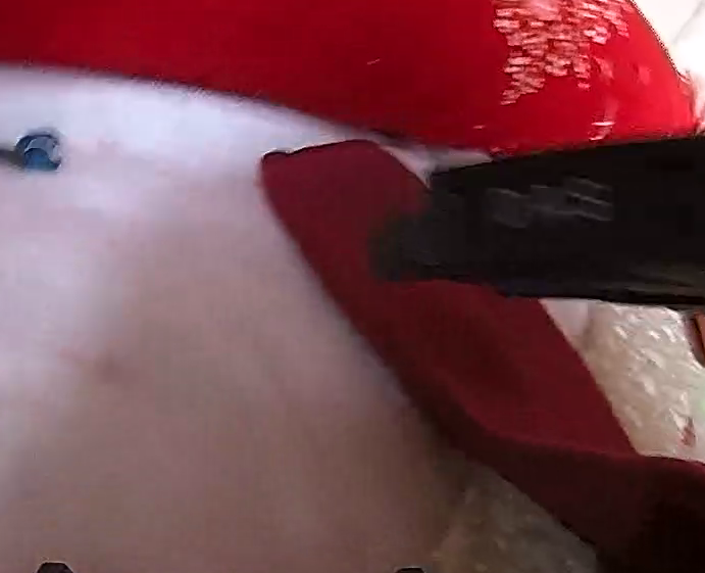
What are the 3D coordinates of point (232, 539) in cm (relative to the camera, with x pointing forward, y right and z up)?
(13.2, -2.6, -5.7)

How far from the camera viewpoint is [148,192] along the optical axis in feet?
0.694

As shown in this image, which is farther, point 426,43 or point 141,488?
point 426,43

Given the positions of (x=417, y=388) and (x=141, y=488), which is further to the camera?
(x=417, y=388)

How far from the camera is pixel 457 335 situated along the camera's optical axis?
223 millimetres

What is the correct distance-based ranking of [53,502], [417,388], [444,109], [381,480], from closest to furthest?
[53,502] → [381,480] → [417,388] → [444,109]

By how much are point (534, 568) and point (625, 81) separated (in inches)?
15.00

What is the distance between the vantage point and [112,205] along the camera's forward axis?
19.7cm

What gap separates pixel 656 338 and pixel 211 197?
12.42 inches

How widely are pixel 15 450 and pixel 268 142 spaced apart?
184 mm

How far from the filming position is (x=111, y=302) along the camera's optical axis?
0.547 feet

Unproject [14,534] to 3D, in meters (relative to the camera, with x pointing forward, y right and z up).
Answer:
(0.106, -0.067, -0.048)

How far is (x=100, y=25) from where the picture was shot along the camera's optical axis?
197mm

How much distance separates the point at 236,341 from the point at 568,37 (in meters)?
0.287

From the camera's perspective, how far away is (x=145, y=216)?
201 mm

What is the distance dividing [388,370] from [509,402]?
0.044m

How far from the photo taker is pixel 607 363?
0.315 m

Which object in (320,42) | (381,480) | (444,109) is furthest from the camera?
(444,109)

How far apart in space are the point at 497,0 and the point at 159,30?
0.163 m

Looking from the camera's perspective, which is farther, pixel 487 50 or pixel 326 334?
pixel 487 50

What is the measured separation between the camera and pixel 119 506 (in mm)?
124

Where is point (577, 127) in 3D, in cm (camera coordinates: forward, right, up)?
(40.0, 15.3, 11.2)

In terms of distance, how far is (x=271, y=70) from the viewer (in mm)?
251
